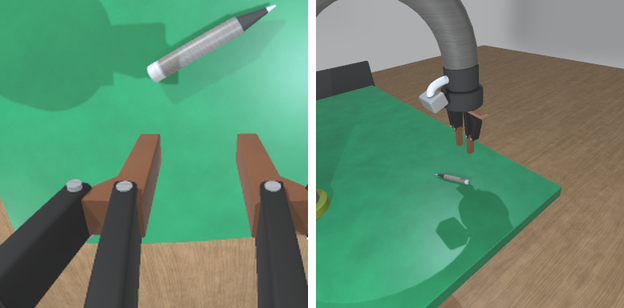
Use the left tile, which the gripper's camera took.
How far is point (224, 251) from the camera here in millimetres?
1471

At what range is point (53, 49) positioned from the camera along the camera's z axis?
0.192 m

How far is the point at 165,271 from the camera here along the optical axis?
5.158ft

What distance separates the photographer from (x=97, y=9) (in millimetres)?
178

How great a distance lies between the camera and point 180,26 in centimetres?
17.7
